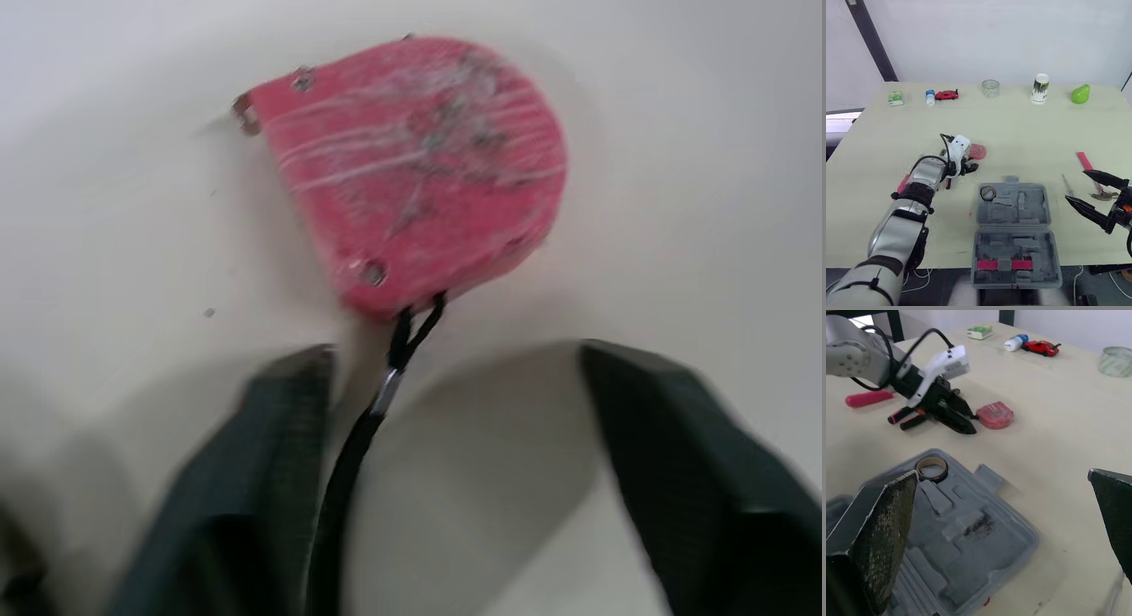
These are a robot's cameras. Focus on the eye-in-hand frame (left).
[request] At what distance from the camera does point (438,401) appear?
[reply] The camera is separated from point (438,401) by 105 mm.
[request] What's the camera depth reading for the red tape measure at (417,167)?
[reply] As far as I can tell, the red tape measure at (417,167) is 103 mm from the camera.
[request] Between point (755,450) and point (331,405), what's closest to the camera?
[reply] Between point (755,450) and point (331,405), the one that comes first in depth is point (755,450).
